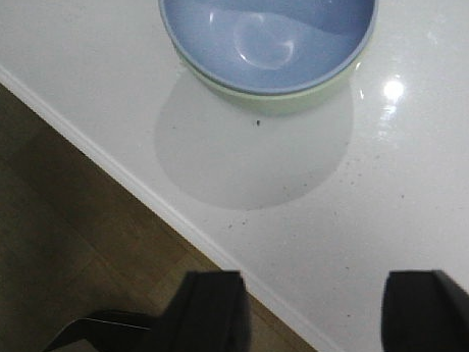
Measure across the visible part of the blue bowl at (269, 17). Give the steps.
Physical size ≈ 13.0 cm
Edge pixels: (163, 18), (373, 18)
Size in pixels = 373 − 163 = 210 px
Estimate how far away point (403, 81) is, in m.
0.372
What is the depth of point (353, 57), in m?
0.302
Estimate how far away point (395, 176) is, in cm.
34.2
